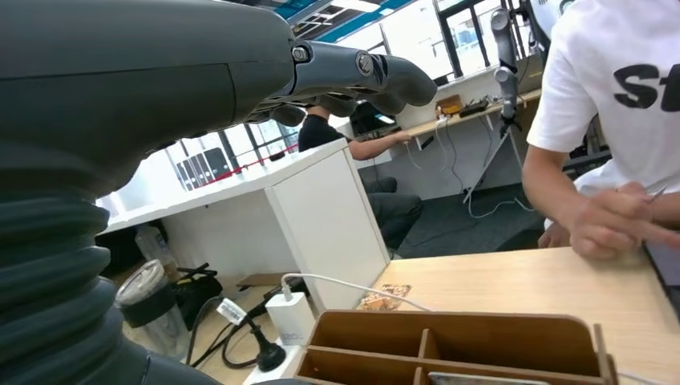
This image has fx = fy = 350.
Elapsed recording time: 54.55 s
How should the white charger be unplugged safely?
Grip its body, don't pull the cable
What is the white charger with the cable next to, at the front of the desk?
A brown divided wooden box
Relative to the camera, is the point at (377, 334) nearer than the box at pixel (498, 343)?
no
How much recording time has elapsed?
54.55 s
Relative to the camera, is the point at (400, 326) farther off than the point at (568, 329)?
yes
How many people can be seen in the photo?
There are two people in view.
